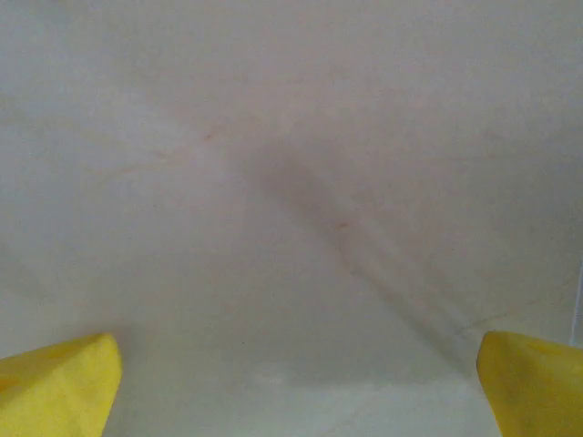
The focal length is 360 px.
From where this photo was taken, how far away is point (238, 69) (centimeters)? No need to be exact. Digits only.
9
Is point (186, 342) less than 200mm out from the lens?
Yes.
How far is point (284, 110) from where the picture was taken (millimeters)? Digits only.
93
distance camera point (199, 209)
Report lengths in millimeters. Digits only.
96
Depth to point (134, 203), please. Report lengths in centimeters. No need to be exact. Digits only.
10
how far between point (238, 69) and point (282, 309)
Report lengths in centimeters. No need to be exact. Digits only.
7
